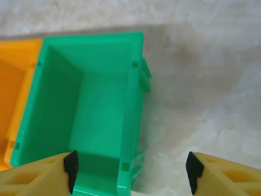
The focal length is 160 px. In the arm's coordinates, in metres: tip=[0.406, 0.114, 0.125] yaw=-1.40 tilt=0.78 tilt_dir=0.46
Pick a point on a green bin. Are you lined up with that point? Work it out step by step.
Green bin: pixel (82, 106)
Where the gripper would land if it went straight down: (156, 153)
Offset right in the image ≈ -0.103 m
Offset up in the image ≈ 0.066 m
Image right, in the arm's axes = (cos(yaw), sin(yaw)) = (cos(-1.40), sin(-1.40)) = (0.170, -0.985)
Image up, in the arm's axes = (-sin(yaw), cos(yaw)) = (0.985, 0.170)
Move = offset right × image right + offset up × image up = -0.103 × (0.170, -0.985) + 0.066 × (0.985, 0.170) = (0.048, 0.113) m
New position = tip + move = (0.406, 0.114) + (0.048, 0.113) = (0.454, 0.227) m
Distance to move = √(0.048² + 0.113²) = 0.123 m
Lined up (within 0.02 m)? 0.123 ≥ 0.02, so no
